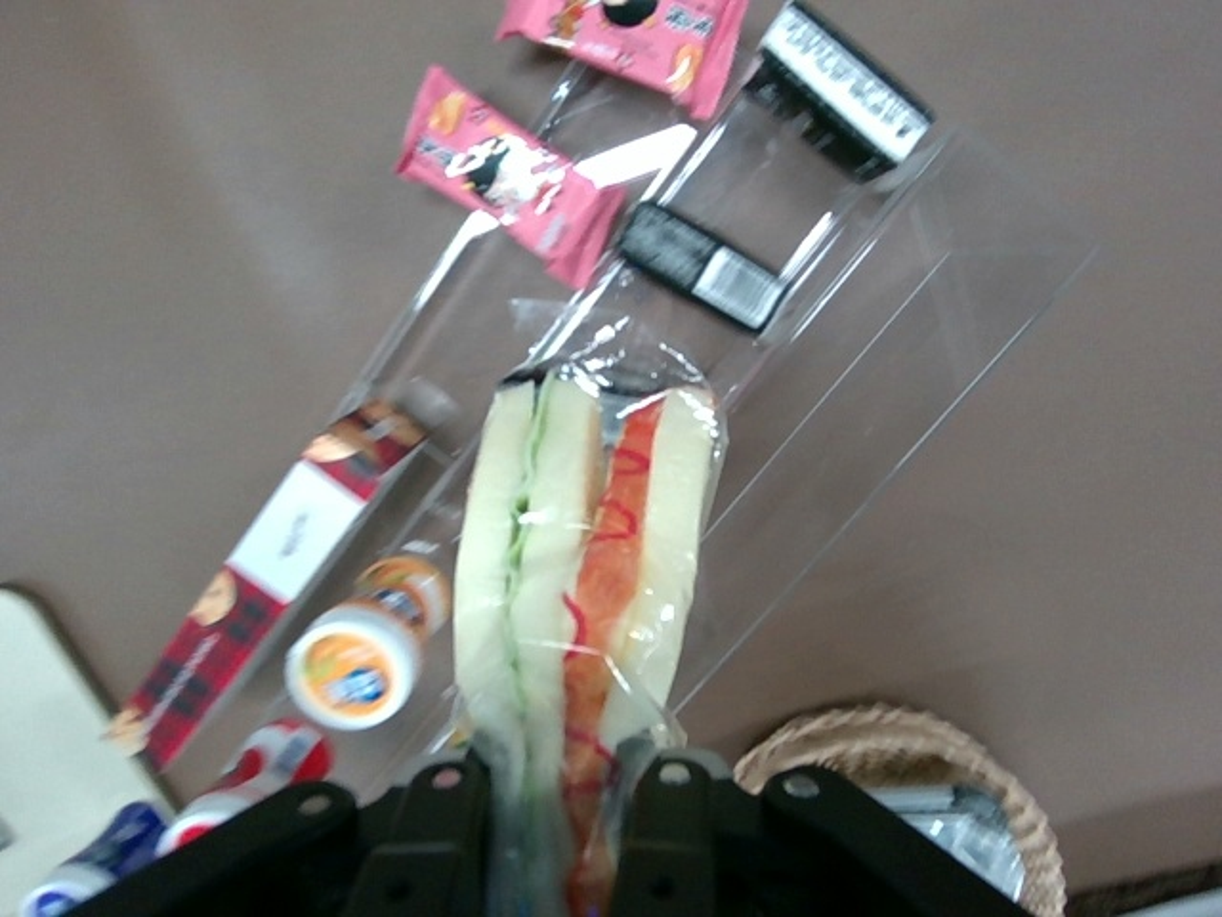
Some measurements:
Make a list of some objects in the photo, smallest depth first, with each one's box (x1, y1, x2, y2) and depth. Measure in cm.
1. white plastic object: [284, 602, 422, 730]; 33.2 cm
2. pink snack packet: [496, 0, 748, 120]; 35.8 cm
3. pink snack packet: [395, 67, 624, 288]; 37.4 cm
4. red plaid cookie box: [109, 399, 426, 770]; 37.6 cm
5. clear plastic package: [871, 785, 1025, 902]; 42.9 cm
6. woven basket: [735, 705, 1065, 917]; 46.7 cm
7. blue bottle: [21, 802, 166, 917]; 53.4 cm

